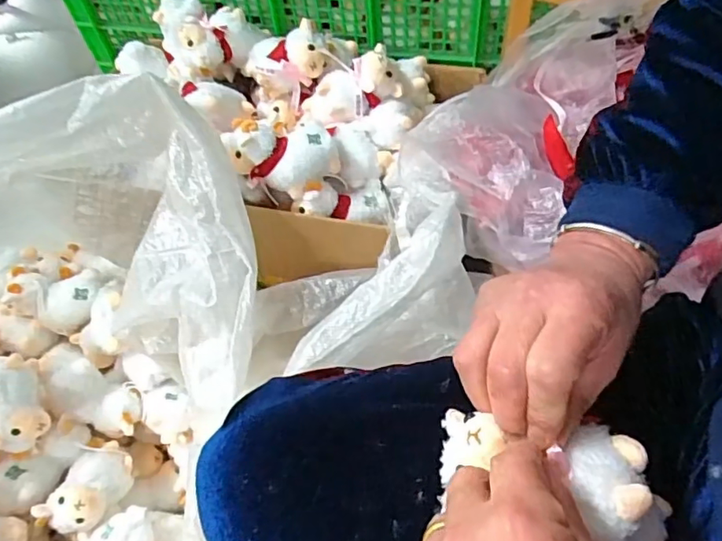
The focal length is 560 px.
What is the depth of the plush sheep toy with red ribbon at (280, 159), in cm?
63.5
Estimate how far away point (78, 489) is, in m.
0.601
